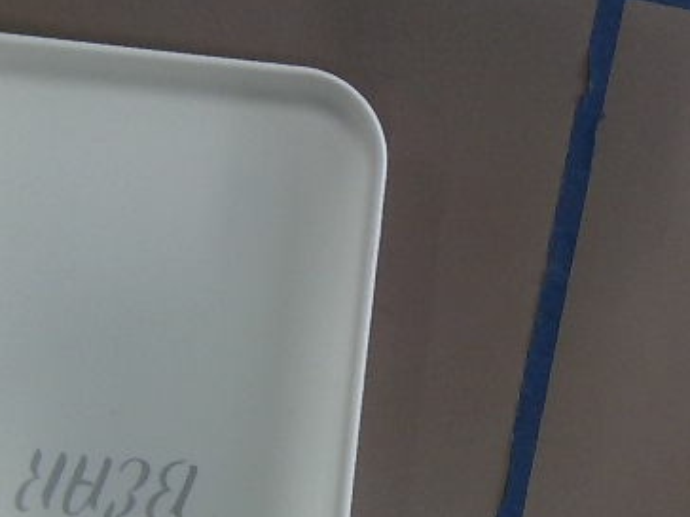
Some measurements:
Distance of the spot at pixel (67,127) relative to the spot at pixel (95,86), in cm?
1.9cm
The spot at pixel (399,294) is how far from the spot at pixel (126,250), in cm?
10.3cm
Give me the range from the camera to the spot at pixel (95,86). Answer in cm.
33.2cm
What's the depth to the spot at pixel (129,188), in cm?
33.1cm
Give the 3D distance separating the spot at pixel (129,188) and the spot at pixel (181,205). Answer in cm.
2.0cm
